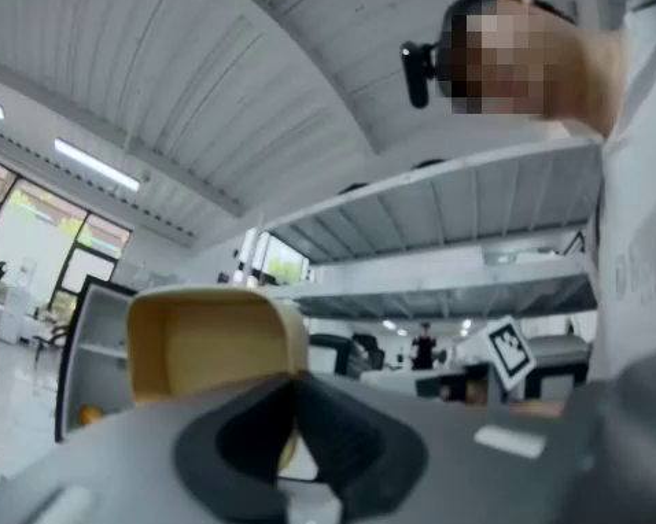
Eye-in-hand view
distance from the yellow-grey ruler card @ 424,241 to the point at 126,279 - no yellow-grey ruler card visible
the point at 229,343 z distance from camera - 0.139 metres
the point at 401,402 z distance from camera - 0.069 metres
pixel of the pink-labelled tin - can't see any pink-labelled tin
